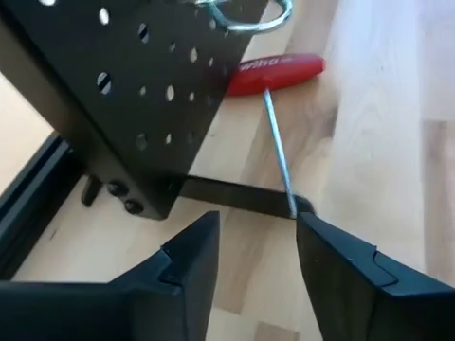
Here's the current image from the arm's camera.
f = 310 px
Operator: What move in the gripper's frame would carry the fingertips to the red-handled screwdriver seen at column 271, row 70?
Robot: Right 1.6 centimeters, up 5.1 centimeters and forward 11.4 centimeters.
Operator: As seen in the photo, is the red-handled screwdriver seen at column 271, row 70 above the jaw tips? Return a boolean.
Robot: True.
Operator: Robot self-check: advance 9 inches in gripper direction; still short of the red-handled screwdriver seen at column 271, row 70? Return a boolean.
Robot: False
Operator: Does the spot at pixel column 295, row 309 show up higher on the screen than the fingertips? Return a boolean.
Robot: False.
